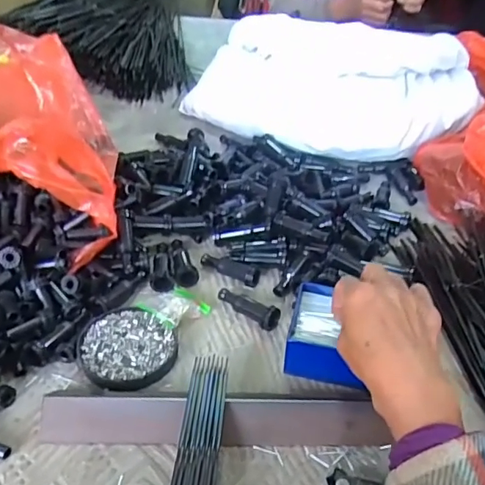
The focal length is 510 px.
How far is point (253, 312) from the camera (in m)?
0.480
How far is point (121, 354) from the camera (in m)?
0.440
